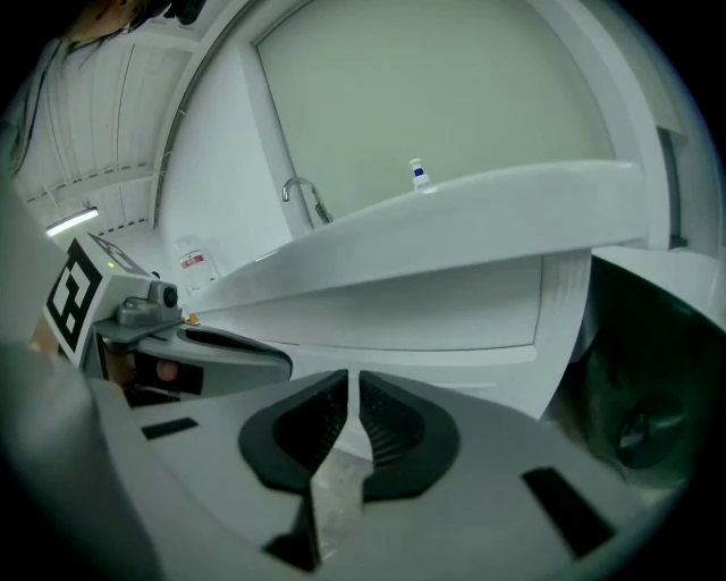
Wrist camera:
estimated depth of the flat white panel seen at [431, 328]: 0.14 meters
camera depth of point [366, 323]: 0.17 meters
